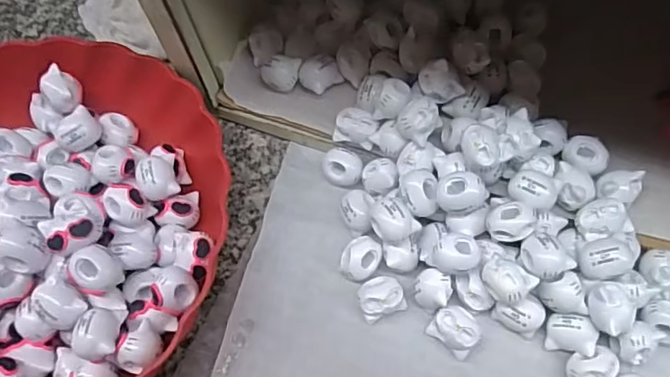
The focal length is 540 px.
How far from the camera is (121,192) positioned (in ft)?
1.000

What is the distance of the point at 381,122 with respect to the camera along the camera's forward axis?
322 mm

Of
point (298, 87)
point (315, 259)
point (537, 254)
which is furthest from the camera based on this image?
point (298, 87)

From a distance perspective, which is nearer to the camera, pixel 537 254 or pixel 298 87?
pixel 537 254

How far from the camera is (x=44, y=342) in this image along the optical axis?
0.285 metres

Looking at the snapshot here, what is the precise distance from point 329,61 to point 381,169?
81 mm

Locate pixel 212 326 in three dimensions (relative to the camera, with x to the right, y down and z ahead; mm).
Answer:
(-69, 78, 306)

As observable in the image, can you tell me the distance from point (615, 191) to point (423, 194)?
10.5cm

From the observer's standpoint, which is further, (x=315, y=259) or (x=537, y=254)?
(x=315, y=259)

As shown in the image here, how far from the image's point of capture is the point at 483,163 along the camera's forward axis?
0.283 meters

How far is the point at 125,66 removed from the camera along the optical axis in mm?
359

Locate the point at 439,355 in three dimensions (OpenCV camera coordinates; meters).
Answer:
(0.056, 0.089, 0.283)

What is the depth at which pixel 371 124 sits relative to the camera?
322 mm

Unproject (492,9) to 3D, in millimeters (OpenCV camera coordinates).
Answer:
(102, -115, 353)

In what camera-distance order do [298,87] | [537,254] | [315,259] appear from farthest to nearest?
[298,87]
[315,259]
[537,254]

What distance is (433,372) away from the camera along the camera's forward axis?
11.02 inches

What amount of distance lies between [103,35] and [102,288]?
21.5cm

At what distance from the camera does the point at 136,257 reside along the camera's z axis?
296 millimetres

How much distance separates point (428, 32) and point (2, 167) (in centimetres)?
25.6

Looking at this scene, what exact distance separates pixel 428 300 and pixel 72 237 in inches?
7.23

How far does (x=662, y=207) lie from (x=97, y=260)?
1.012 ft

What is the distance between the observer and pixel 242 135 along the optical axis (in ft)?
1.216

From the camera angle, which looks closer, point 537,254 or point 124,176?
point 537,254
